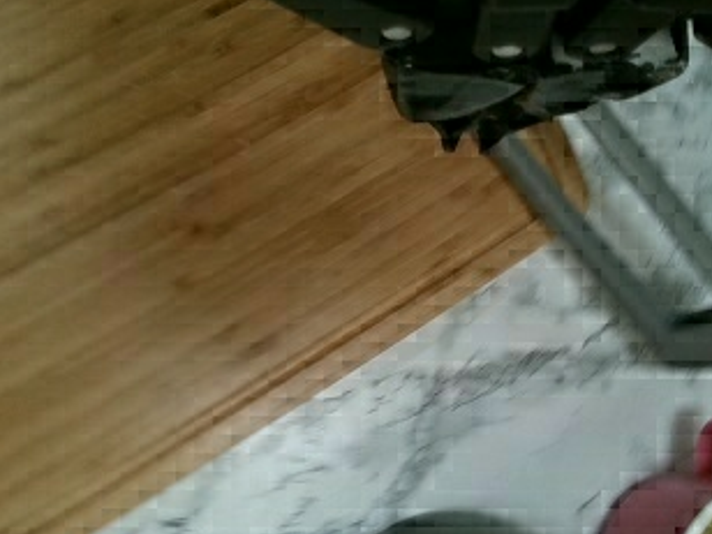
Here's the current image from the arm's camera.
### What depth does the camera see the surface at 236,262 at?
The surface at 236,262 lies at roughly 15.0 inches from the camera.

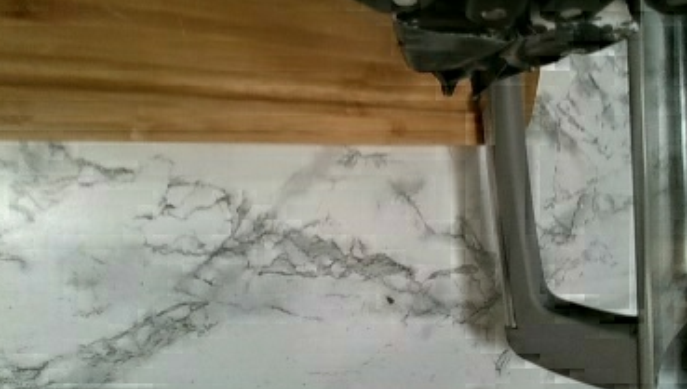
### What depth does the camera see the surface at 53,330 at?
The surface at 53,330 lies at roughly 7.2 inches from the camera.

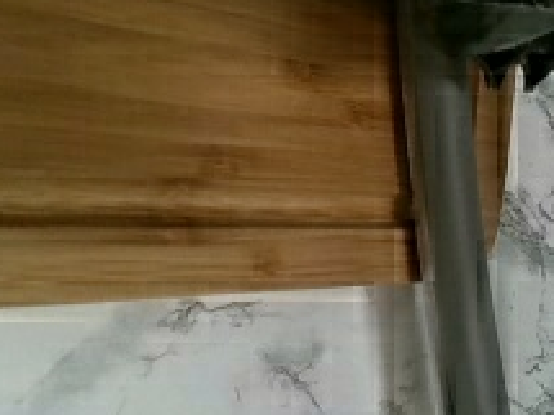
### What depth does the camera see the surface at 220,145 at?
The surface at 220,145 lies at roughly 7.0 inches from the camera.

